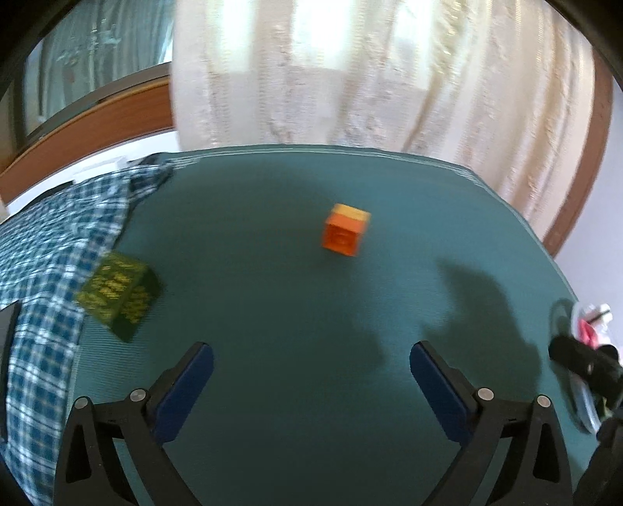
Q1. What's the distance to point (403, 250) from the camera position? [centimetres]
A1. about 25.5 cm

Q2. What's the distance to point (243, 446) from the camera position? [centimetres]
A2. about 11.9 cm

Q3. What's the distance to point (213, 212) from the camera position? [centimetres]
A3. about 27.1 cm

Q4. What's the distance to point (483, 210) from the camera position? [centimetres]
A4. about 36.4 cm

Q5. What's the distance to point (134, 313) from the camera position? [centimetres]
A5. about 15.2 cm

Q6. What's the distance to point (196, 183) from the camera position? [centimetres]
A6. about 32.2 cm

